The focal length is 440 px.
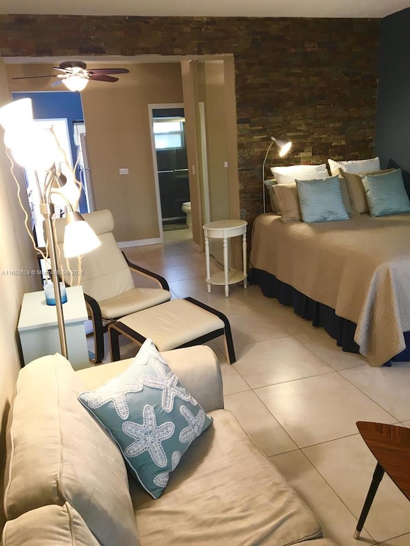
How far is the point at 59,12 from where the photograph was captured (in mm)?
3570

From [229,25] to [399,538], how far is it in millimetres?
4064

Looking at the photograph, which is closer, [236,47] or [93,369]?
[93,369]

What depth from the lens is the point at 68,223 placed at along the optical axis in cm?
191

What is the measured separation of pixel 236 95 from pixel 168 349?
9.04ft

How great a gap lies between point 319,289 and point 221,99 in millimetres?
2511

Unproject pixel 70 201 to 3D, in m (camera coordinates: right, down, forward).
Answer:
(-0.73, -0.39, 2.40)

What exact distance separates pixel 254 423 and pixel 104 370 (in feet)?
3.28

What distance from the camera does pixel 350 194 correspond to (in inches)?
165

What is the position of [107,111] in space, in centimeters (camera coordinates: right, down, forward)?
(-137, -226, 621)

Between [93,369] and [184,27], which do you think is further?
[184,27]

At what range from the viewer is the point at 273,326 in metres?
3.67

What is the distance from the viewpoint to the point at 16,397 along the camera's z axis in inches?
54.9

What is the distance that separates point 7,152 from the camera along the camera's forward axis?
2.81 metres

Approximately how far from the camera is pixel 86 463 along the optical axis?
1.16m

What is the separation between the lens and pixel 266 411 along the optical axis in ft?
8.29

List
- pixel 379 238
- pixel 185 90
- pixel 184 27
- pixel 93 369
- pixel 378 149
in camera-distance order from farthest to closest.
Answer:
1. pixel 185 90
2. pixel 378 149
3. pixel 184 27
4. pixel 379 238
5. pixel 93 369

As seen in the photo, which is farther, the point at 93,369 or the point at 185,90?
the point at 185,90

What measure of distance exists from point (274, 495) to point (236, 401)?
1.25 m

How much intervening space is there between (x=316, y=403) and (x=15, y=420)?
5.91 feet

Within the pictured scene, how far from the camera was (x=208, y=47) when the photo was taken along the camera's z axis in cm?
404

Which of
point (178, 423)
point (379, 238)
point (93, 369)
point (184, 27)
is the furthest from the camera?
point (184, 27)

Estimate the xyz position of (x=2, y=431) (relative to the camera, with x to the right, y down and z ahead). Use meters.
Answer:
(-0.65, 0.51, 1.42)
